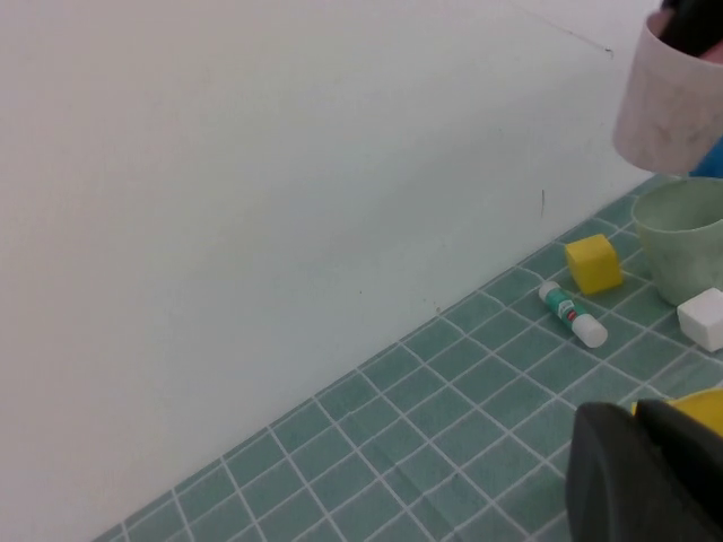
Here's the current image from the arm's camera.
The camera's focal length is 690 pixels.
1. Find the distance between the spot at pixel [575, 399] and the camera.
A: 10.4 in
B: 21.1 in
B
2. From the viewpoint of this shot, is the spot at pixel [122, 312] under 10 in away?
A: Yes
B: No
B
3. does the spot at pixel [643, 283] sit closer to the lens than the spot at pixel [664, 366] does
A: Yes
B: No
B
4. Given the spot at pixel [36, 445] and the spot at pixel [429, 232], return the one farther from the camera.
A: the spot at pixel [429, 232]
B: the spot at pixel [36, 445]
A
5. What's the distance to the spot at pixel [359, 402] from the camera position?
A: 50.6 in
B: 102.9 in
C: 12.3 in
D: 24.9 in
D
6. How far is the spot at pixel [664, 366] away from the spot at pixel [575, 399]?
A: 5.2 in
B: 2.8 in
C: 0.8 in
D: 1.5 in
B
